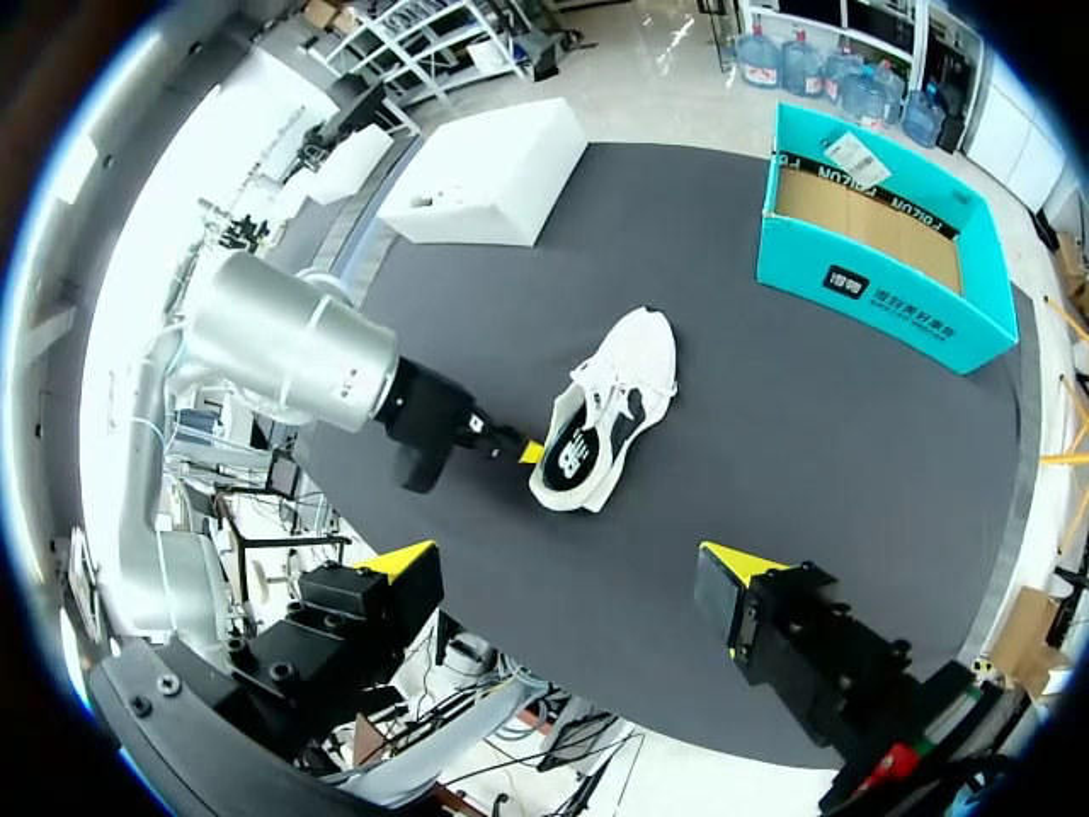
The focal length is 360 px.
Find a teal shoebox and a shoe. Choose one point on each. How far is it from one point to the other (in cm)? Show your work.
Teal shoebox: pixel (838, 217), depth ≈ 39.6 cm
Shoe: pixel (621, 390), depth ≈ 42.1 cm
Difference across the image ≈ 48.7 cm
Depth difference = 42.1 - 39.6 = 2.5 cm
Total distance = √(difference across the image² + depth difference²) = √(48.7² + 2.5²) = 48.8 cm
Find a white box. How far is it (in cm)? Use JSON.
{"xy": [485, 179], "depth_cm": 51.6}
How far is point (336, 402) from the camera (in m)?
0.231
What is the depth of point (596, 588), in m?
0.461
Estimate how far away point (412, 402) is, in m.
0.280
